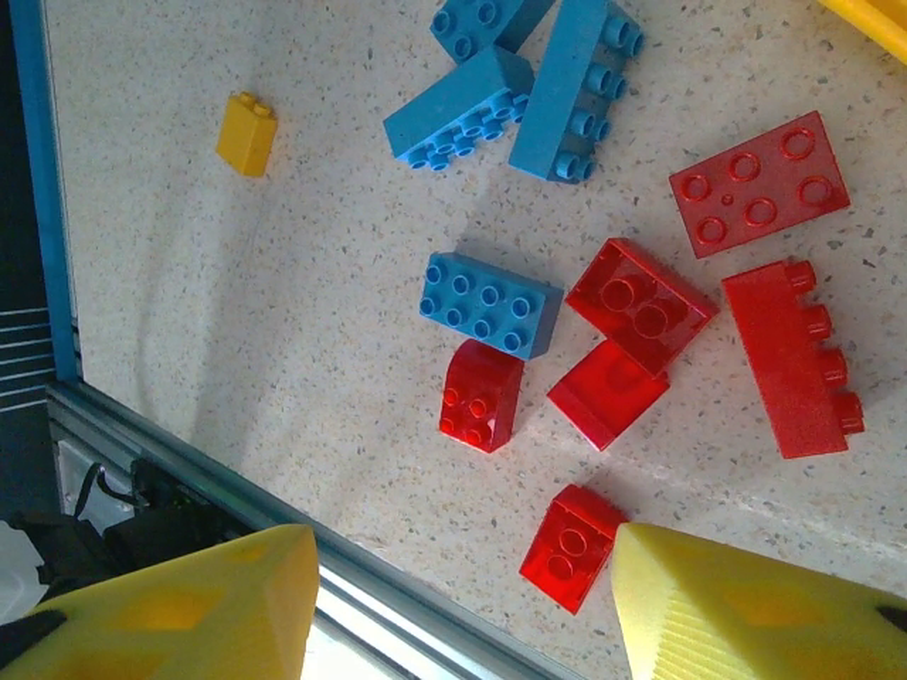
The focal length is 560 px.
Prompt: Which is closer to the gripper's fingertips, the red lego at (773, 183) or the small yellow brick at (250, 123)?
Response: red lego

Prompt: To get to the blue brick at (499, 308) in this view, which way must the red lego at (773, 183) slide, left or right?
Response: left

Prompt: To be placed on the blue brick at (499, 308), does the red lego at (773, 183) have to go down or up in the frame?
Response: down

